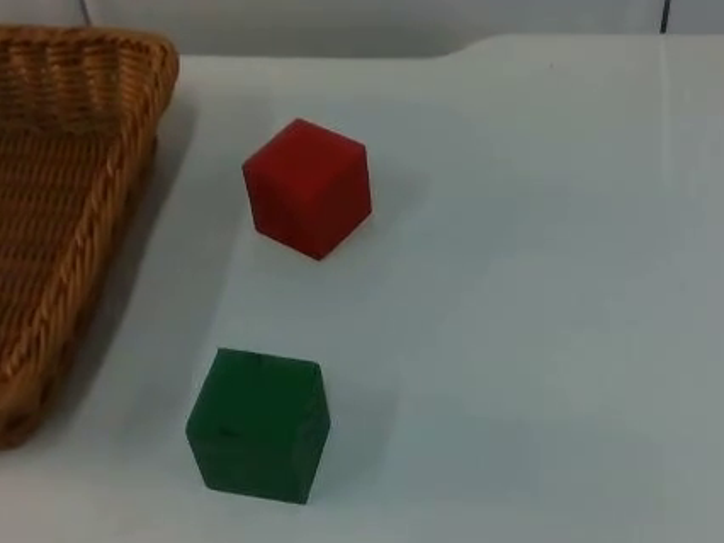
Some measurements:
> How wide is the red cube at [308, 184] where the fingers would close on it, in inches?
Somewhere near 3.0 inches.
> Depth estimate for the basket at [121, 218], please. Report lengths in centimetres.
Depth: 56.2 centimetres.
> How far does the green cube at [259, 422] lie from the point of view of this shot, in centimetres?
Roughly 45.4 centimetres.
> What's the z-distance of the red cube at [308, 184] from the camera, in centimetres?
Looks like 55.1 centimetres.
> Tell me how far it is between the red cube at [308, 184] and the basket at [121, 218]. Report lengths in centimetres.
roughly 10.4 centimetres
